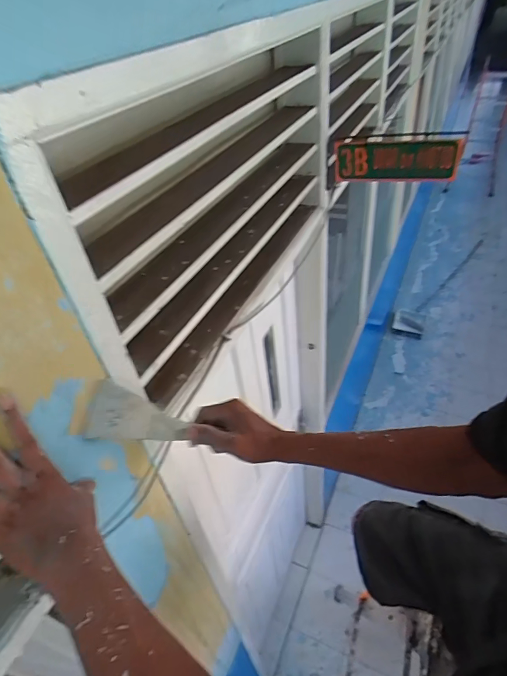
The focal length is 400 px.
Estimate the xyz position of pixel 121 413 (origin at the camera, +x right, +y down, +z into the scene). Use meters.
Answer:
(-0.161, 0.092, 0.493)

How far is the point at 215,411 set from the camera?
0.55 meters

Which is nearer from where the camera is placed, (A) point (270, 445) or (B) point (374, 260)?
(A) point (270, 445)

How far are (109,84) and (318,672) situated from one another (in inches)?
109.56

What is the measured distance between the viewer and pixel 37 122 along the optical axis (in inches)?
13.55

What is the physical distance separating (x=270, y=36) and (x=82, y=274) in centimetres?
54.9

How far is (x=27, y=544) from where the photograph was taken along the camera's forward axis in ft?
1.17

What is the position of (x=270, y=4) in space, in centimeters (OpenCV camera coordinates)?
(2.8, -55.5, 67.2)

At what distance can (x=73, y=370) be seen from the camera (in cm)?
43.8

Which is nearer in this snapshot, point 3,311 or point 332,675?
point 3,311

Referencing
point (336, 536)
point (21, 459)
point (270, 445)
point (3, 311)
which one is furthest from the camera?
point (336, 536)

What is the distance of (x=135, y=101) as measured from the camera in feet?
1.46

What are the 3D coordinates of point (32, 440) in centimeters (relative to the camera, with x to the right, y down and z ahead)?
(-21.3, 9.9, 39.0)

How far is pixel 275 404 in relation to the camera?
61.86 inches

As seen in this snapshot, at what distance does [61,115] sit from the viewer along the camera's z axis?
1.190ft

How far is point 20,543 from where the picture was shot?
0.36 metres

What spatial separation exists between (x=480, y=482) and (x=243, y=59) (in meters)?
0.68

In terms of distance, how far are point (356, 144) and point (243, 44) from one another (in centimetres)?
54.9

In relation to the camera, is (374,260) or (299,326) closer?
(299,326)

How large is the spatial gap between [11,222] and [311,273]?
3.494 ft

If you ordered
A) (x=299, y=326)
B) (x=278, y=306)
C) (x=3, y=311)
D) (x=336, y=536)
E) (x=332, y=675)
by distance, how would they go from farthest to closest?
(x=336, y=536)
(x=332, y=675)
(x=299, y=326)
(x=278, y=306)
(x=3, y=311)

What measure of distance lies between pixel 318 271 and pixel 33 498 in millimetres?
1147

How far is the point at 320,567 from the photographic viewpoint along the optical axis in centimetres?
251.9
